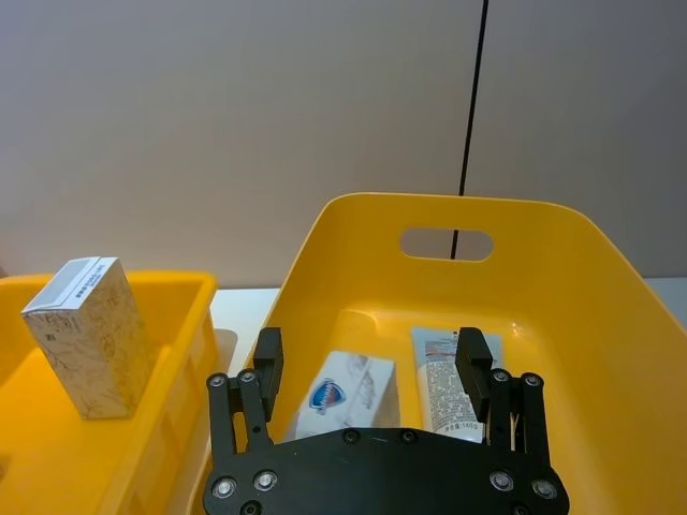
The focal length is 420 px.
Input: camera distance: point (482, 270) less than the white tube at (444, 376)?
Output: nope
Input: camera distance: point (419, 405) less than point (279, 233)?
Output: yep
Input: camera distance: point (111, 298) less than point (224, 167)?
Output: yep
